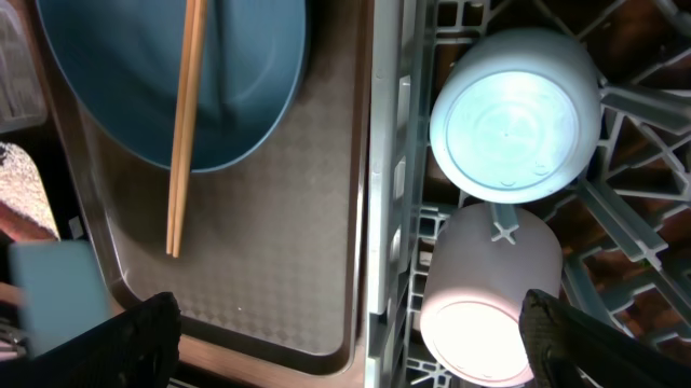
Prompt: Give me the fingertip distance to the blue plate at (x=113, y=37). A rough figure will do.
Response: 30 cm.

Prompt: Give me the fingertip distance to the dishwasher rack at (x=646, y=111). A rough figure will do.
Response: 15 cm.

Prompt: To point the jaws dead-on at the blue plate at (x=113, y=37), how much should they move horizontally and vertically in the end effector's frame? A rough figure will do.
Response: 18 cm to the left, 7 cm up.

